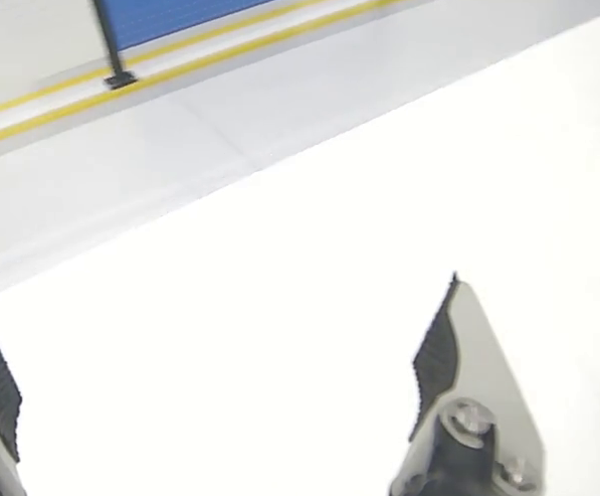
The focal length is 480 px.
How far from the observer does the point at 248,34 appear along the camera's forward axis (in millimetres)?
2255

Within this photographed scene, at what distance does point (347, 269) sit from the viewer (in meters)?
0.387

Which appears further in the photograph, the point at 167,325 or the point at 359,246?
the point at 359,246

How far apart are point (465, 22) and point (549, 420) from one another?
2.353 m

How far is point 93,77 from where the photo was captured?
2.014 meters

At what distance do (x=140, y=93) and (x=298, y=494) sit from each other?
2.007 m

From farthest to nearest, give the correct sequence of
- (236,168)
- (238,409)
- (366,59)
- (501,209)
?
(366,59), (236,168), (501,209), (238,409)

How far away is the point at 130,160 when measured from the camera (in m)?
1.649

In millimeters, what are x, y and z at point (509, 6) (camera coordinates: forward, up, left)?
(2399, 1119, -965)

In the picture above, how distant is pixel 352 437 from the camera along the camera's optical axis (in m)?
0.288

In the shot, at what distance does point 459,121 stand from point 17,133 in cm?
186.3

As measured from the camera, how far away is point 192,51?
7.089 ft

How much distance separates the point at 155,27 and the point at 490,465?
230.2 centimetres

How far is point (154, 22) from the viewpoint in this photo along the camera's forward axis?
6.646 feet

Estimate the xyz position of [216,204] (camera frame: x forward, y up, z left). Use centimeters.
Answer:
(45.4, 4.1, 7.9)

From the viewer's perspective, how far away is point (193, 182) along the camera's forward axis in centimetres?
155.0

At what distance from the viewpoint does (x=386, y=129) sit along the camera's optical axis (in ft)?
1.740

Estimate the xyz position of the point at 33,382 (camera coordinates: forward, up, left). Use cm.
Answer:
(31.4, -9.7, 18.9)

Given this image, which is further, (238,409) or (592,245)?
(592,245)

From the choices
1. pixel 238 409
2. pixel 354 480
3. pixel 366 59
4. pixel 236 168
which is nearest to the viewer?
pixel 354 480

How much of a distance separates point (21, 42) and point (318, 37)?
1.288 m

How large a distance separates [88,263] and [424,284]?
277 millimetres

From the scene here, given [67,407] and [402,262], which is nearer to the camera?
[67,407]
